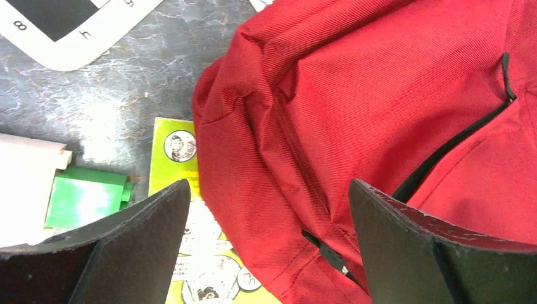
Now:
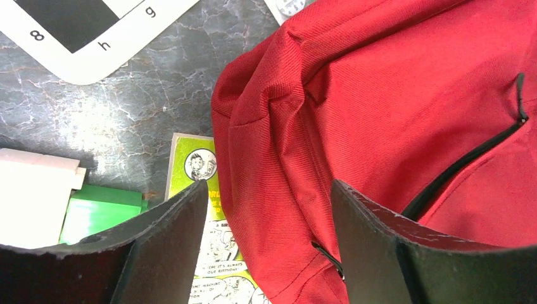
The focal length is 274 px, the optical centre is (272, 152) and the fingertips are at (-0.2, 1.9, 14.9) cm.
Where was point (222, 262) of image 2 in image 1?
[206, 241]
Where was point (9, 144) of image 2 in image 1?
out of view
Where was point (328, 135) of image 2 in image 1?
[304, 129]
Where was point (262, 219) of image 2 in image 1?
[245, 209]
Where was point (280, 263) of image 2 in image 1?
[270, 251]
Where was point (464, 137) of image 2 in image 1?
[450, 121]
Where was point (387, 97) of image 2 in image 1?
[363, 88]
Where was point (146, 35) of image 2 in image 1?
[125, 24]
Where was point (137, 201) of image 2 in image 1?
[122, 182]
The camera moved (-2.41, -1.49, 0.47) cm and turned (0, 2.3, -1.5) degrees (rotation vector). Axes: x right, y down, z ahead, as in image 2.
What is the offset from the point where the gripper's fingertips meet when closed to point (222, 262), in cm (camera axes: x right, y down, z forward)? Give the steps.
Match in image 1: (206, 241)
Lens distortion: small
Corrected for the turn = (206, 241) rotated by (0, -2.3, 1.5) degrees = (192, 240)
Disparity in x = 192 − 222 = -30 px
Pixels from centre = 192 − 272 = -80 px
Depth = (focal length × move right − pixels from centre × move ahead) ÷ disparity = (274 × (-2.41) − (-80) × 0.47) ÷ (-30) = (-660.34 − (-37.6)) ÷ (-30) = -622.74 ÷ (-30) = 20.8 cm
Right of the camera = (x − centre x) × depth ÷ focal length = (222 − 272) × 20.8 ÷ 274 = -3.8 cm
Down from the camera = (y − centre y) × depth ÷ focal length = (262 − 152) × 20.8 ÷ 274 = 8.4 cm
From the fingertips = (right, down, depth) − fingertips = (-3.8, 8.4, 20.8) − (-0.2, 1.9, 14.9) = (-3.6, 6.5, 5.9) cm
If I closed now, would that point be between the fingertips? no
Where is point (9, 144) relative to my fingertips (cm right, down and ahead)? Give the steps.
Match in image 1: out of view, so can't triangulate
Depth ≈ 16.3 cm
Right of the camera ≈ -15.9 cm
Down from the camera ≈ -0.5 cm
From the fingertips = (right, down, depth) − fingertips = (-15.9, -0.5, 16.3) − (-0.2, 1.9, 14.9) = (-15.7, -2.4, 1.4) cm
If I closed now, would that point be between the fingertips? no
